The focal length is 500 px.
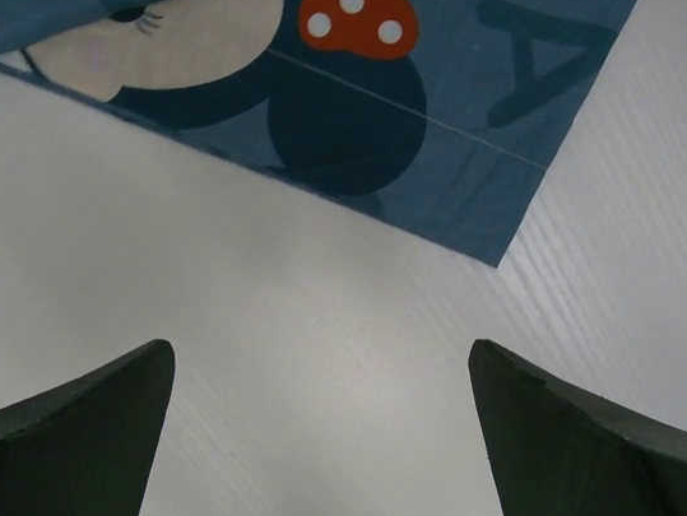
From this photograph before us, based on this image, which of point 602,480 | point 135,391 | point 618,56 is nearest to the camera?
point 602,480

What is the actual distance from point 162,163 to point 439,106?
0.426 ft

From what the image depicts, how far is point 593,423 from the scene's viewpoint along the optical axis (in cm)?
8.6

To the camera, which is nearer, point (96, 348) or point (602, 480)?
point (602, 480)

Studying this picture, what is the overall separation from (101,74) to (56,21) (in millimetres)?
26

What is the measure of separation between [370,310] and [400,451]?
0.081m

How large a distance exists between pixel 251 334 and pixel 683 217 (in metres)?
0.211

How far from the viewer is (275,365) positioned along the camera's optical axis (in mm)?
254

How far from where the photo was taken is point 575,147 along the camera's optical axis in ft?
0.743

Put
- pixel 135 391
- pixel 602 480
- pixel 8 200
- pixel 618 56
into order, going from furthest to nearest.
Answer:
pixel 8 200 → pixel 618 56 → pixel 135 391 → pixel 602 480

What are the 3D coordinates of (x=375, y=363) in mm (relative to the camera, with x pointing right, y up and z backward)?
(16, -54, -252)

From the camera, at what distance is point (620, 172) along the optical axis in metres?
0.228

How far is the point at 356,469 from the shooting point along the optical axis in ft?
0.868

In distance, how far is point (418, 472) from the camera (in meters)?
0.264

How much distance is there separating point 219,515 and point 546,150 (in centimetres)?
25.6

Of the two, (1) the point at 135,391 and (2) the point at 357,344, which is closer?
(1) the point at 135,391

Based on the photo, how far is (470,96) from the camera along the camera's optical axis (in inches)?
8.70

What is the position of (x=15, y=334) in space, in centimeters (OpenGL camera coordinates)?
(-17.3, -4.0, -25.6)

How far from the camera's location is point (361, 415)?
258 mm

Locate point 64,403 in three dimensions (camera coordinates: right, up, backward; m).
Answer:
(-0.053, -0.028, -0.092)

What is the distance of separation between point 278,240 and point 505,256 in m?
0.108

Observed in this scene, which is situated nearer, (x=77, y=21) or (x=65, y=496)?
(x=65, y=496)

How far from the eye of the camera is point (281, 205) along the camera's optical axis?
237mm
